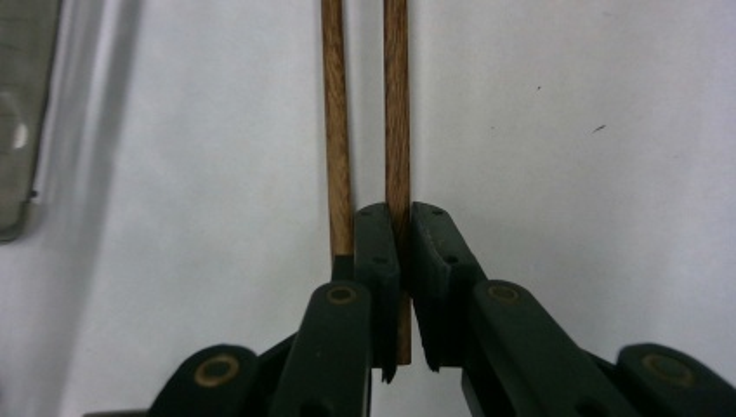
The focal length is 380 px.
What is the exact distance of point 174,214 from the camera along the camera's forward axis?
0.119 m

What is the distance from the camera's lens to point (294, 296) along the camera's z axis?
4.69 inches

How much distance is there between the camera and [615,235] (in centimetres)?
11.7

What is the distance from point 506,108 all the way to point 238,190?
87mm

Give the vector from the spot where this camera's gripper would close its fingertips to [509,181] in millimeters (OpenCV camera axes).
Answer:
(34, -16, 4)

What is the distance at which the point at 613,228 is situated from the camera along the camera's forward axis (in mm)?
117

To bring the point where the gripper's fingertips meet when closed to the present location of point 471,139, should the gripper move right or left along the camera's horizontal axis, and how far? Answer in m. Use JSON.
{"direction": "right", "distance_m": 0.023}

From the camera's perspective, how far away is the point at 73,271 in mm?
120

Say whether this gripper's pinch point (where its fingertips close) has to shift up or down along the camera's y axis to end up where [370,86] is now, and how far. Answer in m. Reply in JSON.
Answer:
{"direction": "up", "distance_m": 0.043}

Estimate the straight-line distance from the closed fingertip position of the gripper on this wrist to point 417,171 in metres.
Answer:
0.020

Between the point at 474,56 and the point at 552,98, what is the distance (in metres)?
0.027

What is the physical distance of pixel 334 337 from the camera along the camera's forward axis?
59 mm

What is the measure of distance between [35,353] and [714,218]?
0.719ft

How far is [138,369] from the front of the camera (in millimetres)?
120

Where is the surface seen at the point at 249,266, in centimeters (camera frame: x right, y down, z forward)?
(-3.8, 1.8, 11.9)

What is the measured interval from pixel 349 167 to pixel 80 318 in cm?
10.0

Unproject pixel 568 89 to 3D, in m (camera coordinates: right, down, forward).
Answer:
(0.062, -0.037, 0.116)

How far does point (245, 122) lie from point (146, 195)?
0.039 m

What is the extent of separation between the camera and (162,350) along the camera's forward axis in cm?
12.0

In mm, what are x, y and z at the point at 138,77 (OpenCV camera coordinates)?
(-73, -42, 119)

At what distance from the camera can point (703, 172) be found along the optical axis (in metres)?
0.116

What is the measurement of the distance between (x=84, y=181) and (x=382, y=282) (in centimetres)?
10.7
